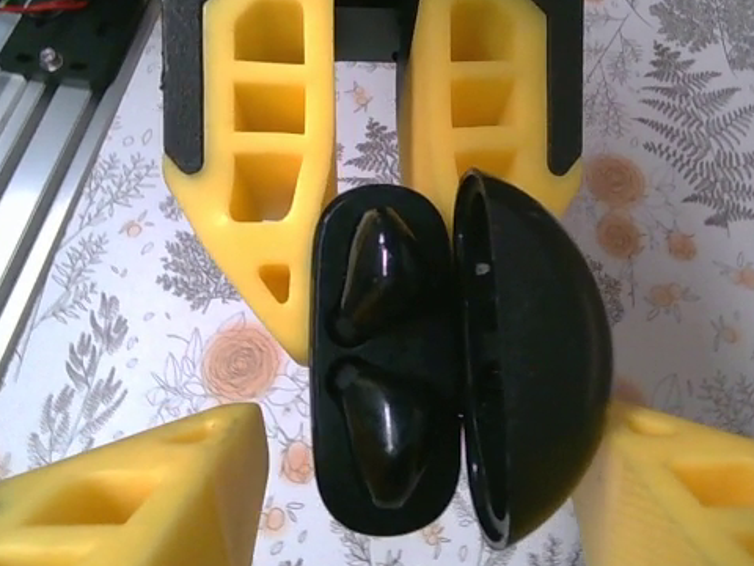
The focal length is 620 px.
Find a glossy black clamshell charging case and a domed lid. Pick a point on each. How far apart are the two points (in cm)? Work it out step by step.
Glossy black clamshell charging case: at (379, 516), depth ≈ 8.0 cm
Domed lid: at (528, 354), depth ≈ 7.1 cm
Gap across the image ≈ 3.0 cm
Depth gap = 8.0 - 7.1 = 0.9 cm
Distance = √(gap across the image² + depth gap²) = √(3.0² + 0.9²) = 3.1 cm
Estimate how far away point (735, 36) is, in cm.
47.8
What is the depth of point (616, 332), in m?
0.344
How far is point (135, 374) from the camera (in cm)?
30.7
